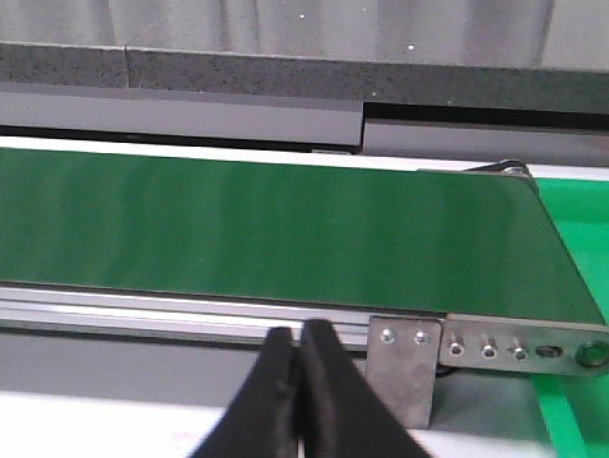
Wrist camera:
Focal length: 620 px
Input: Tell me how far into the scene pixel (484, 87) sits, measured from the camera. (in centimetres) Leave out the unit.
Output: 53.1
Input: Depth of the green belt located at (210, 229) from the viewer? (in centimetres) Leave out the unit.
Output: 35.0
Input: For this image, determine the depth of the metal bracket located at (528, 348). (in centimetres) Leave out the unit.
Output: 28.4
Input: Estimate how far the metal bracket located at (528, 348) lies from the green belt located at (210, 229) in the physical scene. (in centimetres) Leave out the unit.
Output: 17.5
Input: Tell me the distance between the camera and pixel (604, 101). (in centimetres) Leave out the unit.
Output: 52.6
Input: Work out which of pixel (139, 149) and pixel (105, 199) is closer to the camera.
Output: pixel (105, 199)
